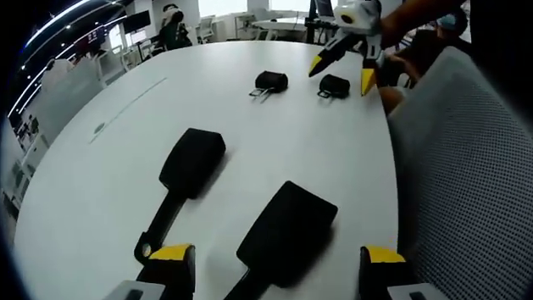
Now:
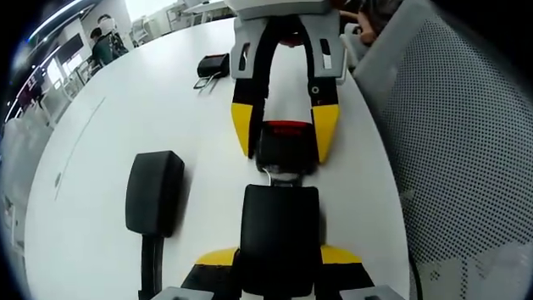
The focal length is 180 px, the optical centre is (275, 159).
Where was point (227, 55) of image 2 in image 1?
[284, 75]
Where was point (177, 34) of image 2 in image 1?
[241, 43]
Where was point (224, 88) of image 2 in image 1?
[275, 102]
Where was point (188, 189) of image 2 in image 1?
[223, 168]
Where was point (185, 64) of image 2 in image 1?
[244, 72]
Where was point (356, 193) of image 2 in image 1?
[362, 210]
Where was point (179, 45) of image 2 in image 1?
[241, 54]
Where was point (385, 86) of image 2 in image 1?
[412, 129]
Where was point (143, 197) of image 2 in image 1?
[184, 159]
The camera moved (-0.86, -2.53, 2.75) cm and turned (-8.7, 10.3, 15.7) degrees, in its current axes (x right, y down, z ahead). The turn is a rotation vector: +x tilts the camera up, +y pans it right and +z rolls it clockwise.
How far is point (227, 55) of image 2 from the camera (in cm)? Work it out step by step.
Match in image 1: (284, 75)
Lens distortion: too large to triangulate
Depth ≈ 23.8 cm
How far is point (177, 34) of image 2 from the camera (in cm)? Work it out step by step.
Match in image 1: (241, 43)
Lens distortion: too large to triangulate
Depth ≈ 47.6 cm
